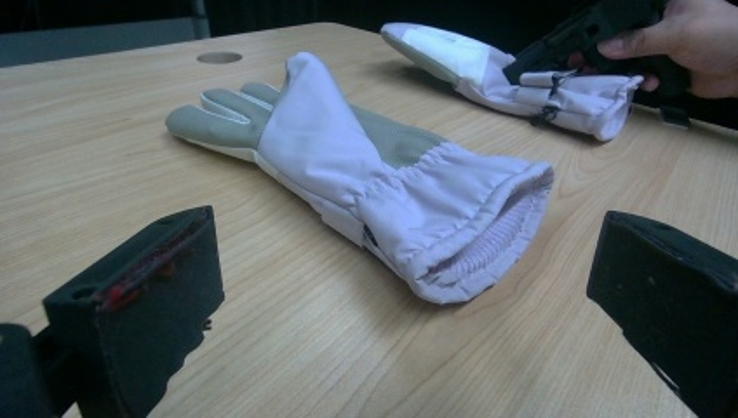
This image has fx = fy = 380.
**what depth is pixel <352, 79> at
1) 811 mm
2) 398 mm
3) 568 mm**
2

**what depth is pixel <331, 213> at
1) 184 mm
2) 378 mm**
1

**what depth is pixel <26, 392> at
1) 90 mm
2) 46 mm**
2

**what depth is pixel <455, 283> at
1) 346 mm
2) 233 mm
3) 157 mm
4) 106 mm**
3

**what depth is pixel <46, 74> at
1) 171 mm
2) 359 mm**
2

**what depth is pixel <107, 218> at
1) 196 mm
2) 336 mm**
1

